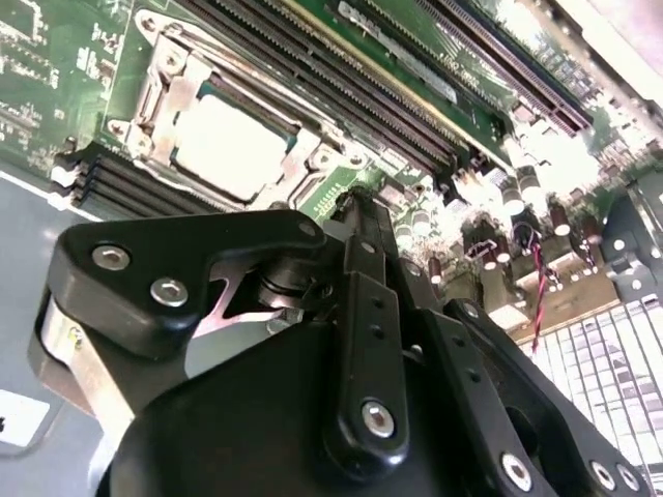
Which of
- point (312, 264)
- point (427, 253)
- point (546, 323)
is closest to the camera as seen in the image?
point (312, 264)

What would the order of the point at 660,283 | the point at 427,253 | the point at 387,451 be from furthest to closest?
1. the point at 427,253
2. the point at 660,283
3. the point at 387,451

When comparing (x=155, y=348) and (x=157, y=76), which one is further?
(x=157, y=76)

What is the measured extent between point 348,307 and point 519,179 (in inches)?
4.87

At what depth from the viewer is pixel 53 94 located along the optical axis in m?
0.179

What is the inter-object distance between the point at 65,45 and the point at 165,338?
151 millimetres

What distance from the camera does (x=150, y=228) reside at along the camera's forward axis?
88mm

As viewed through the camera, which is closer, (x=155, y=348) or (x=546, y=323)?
(x=155, y=348)

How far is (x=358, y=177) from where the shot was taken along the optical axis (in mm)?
187

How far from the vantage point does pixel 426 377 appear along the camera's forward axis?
0.289 feet

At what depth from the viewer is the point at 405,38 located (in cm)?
13.7

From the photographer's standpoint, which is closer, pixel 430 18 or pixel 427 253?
pixel 430 18

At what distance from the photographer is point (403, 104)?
6.20 inches

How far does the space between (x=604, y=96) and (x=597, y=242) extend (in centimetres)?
6.6

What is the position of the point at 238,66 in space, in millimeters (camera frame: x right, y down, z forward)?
(-34, -67, 154)

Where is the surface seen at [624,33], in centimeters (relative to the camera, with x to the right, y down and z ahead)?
(4.9, -3.6, 6.8)

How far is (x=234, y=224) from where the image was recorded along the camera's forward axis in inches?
4.09

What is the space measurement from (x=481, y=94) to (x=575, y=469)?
123mm

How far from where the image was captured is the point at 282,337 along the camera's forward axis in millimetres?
83

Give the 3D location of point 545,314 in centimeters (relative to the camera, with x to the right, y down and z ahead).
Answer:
(10.4, 3.4, 19.8)

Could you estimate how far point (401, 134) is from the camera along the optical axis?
0.549 feet

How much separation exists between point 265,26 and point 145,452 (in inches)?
5.33

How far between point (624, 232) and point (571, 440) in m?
0.128
